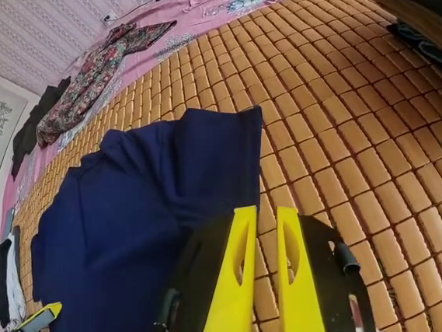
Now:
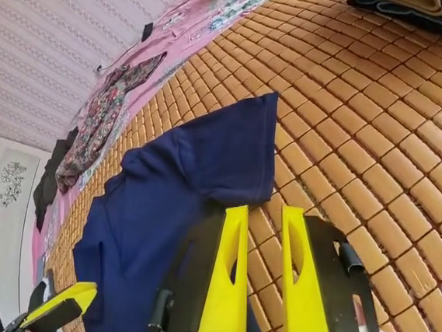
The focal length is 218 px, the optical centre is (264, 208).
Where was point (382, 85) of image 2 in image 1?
[398, 146]
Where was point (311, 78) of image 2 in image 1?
[324, 110]
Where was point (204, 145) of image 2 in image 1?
[187, 154]
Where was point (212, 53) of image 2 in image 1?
[223, 39]
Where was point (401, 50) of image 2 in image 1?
[431, 107]
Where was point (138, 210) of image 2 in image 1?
[110, 202]
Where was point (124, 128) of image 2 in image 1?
[113, 97]
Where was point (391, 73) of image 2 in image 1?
[412, 134]
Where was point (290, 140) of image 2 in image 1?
[284, 178]
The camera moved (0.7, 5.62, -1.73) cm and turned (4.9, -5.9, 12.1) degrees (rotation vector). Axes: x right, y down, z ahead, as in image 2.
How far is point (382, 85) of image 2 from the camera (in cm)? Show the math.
In image 1: (398, 146)
Lens distortion: too large to triangulate
Estimated depth: about 18.2 cm
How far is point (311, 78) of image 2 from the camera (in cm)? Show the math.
In image 1: (324, 110)
Lens distortion: too large to triangulate
Estimated depth: about 22.8 cm
